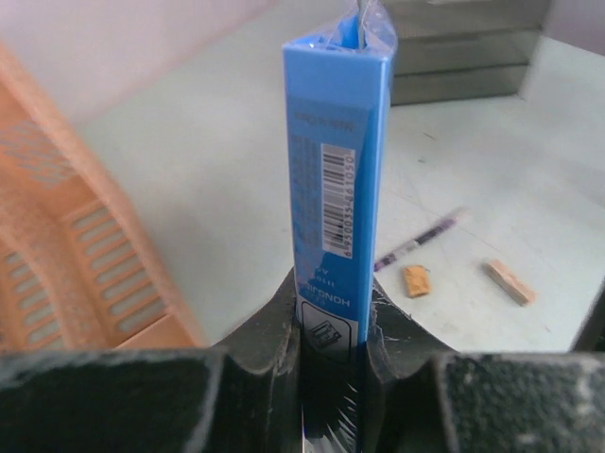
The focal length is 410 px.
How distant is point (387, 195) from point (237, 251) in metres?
0.194

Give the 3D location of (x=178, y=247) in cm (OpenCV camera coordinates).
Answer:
(-14.6, 2.5, 49.8)

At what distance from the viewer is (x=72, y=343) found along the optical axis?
1.160ft

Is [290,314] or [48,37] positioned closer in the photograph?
[290,314]

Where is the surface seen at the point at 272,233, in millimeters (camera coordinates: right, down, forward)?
(-34, 8, 492)

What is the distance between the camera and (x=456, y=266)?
435 mm

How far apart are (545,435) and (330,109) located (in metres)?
0.053

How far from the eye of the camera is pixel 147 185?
56.1cm

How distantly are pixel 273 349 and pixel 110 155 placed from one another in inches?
23.71

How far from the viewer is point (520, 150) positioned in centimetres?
51.4

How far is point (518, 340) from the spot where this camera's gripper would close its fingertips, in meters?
0.323

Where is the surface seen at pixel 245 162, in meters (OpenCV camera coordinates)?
(-0.076, -0.087, 0.563)

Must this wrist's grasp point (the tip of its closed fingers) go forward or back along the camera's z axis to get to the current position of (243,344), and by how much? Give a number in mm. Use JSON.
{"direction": "back", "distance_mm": 67}

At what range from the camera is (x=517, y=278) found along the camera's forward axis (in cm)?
40.0

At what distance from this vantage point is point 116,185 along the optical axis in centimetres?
52.5

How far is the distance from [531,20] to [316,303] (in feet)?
1.784

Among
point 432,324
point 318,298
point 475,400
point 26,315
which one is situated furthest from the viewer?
point 26,315

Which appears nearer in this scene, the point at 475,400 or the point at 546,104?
the point at 475,400

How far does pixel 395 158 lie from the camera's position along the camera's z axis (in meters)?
0.534

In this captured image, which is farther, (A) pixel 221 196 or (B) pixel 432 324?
(A) pixel 221 196

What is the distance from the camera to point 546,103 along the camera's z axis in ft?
1.826

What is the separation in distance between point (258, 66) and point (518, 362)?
2.339 ft

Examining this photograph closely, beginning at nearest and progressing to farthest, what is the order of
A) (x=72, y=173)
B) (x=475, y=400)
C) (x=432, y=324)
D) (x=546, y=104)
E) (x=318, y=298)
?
(x=475, y=400), (x=318, y=298), (x=432, y=324), (x=72, y=173), (x=546, y=104)

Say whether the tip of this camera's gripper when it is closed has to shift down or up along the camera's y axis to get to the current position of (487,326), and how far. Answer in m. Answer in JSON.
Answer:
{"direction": "down", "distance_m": 0.083}

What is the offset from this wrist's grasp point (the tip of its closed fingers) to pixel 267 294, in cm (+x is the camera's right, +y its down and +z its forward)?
(-5.1, 5.6, 29.8)

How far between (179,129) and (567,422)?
0.641m

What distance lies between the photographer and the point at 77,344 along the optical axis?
0.363 m
